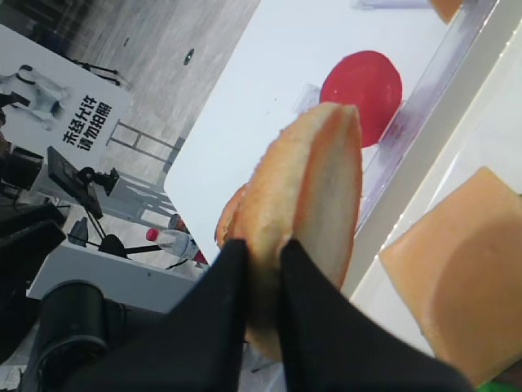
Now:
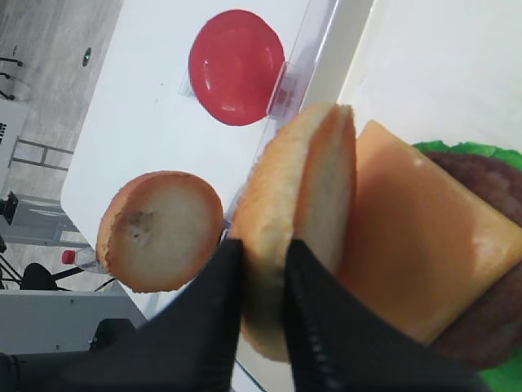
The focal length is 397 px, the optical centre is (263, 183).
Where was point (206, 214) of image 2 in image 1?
hidden
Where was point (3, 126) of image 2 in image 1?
[109, 109]
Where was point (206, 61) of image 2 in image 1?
[336, 91]
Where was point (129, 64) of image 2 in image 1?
[247, 77]
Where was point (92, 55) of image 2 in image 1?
[194, 56]
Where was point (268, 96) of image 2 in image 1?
[382, 128]
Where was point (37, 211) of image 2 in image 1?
[132, 188]
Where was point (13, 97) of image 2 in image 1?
[119, 83]
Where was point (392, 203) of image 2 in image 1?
[493, 240]
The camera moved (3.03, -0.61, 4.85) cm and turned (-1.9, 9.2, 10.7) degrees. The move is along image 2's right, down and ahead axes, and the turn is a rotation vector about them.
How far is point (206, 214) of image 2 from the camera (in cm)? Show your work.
In image 1: hidden, so can't triangulate
Depth by eye ≈ 31.5 cm
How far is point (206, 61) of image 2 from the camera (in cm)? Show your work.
In image 1: (336, 91)
Lens distortion: small
With the camera's turn undone = (336, 91) rotated by (1.9, -9.2, -10.7) degrees = (253, 72)
Disparity in x = 253 - 206 = 47 px
Pixels from centre = 253 - 263 = -10 px
Depth = (focal length * move right - pixels from centre * move ahead) / disparity = (397 * 3.03 - (-10) * 4.85) / 47 = (1202.91 - (-48.5)) / 47 = 1251.41 / 47 = 26.6 cm
